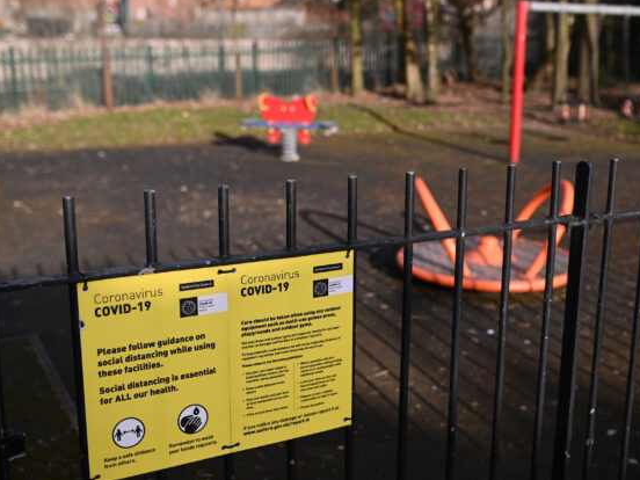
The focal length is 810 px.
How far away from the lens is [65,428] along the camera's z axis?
13.1 feet

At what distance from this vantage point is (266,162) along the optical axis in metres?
12.7

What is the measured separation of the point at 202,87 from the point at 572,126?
9.92m

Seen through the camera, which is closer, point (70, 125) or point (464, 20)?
point (70, 125)

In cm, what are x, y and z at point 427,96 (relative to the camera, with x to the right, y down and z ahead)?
(282, -377, 2120)

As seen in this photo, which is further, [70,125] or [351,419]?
[70,125]

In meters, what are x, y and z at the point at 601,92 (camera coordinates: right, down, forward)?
(8.66, -4.56, 24.65)

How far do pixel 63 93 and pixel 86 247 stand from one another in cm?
1366

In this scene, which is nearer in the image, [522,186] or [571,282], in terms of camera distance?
[571,282]

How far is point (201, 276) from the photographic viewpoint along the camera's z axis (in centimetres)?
211

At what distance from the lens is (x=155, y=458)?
2198 mm

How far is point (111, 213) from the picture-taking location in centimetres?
909

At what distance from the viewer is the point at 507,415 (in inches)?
165

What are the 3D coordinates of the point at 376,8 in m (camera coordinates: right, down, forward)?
(2.06, -8.48, 29.58)

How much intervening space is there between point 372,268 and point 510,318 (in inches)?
61.5

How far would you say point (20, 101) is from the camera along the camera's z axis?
19718 millimetres

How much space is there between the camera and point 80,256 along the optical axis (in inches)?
287

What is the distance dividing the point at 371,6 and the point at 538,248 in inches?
902

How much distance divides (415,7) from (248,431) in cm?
2928

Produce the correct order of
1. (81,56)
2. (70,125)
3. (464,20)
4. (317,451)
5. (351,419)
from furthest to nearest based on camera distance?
1. (464,20)
2. (81,56)
3. (70,125)
4. (317,451)
5. (351,419)

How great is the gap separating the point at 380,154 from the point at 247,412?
37.5 ft

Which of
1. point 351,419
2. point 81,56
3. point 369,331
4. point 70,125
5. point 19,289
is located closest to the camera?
point 19,289

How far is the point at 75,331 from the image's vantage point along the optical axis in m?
1.99
